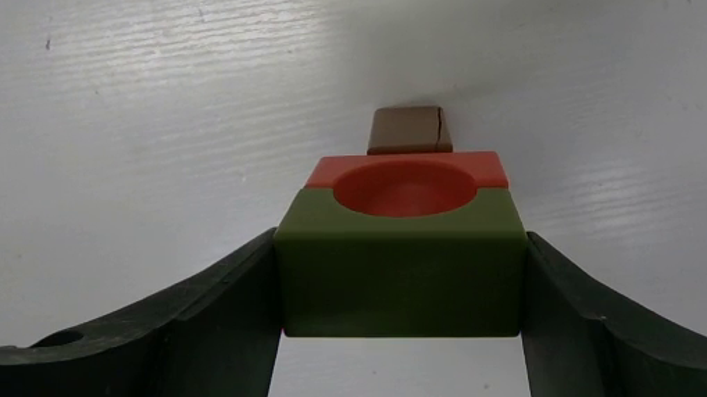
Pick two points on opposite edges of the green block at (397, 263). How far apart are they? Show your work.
Actual span ≈ 5.8 cm
Endpoints: (278, 263), (524, 263)
Span in pixels = 524 - 278 = 246 px
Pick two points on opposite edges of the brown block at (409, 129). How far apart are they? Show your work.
Actual span ≈ 2.8 cm
Endpoints: (372, 131), (447, 128)
Span in pixels = sqrt((447 - 372)^2 + (131 - 128)^2) = 75 px
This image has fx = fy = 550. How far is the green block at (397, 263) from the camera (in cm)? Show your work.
Depth = focal length * actual span / span in pixels = 550 * 5.8 / 246 = 13.0 cm
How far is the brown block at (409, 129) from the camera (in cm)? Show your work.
Depth = focal length * actual span / span in pixels = 550 * 2.8 / 75 = 20.5 cm
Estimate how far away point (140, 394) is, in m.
0.071
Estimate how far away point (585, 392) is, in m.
0.085
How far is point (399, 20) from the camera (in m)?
0.226
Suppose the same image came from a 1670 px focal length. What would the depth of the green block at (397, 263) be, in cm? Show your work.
Depth = focal length * actual span / span in pixels = 1670 * 5.8 / 246 = 39.4 cm
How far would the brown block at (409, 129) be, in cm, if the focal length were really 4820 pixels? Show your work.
Depth = focal length * actual span / span in pixels = 4820 * 2.8 / 75 = 179.9 cm
